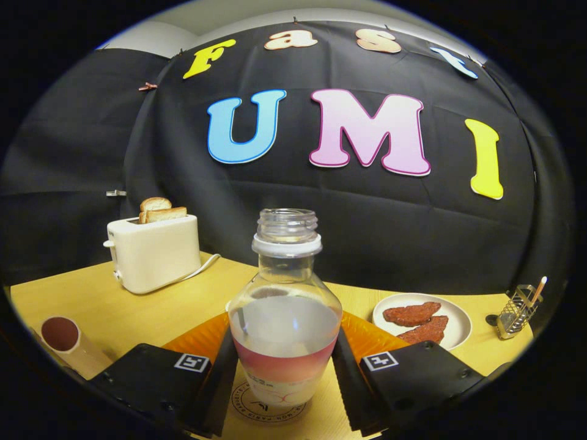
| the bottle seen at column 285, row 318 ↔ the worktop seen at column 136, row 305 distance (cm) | 39 |
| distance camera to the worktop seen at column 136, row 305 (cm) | 27 |
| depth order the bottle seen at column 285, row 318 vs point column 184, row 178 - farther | point column 184, row 178 |
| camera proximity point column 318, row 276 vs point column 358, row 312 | point column 358, row 312 |
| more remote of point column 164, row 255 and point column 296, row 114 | point column 296, row 114 |
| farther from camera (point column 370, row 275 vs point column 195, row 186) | point column 195, row 186 |
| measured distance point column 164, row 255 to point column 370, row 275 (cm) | 53 |
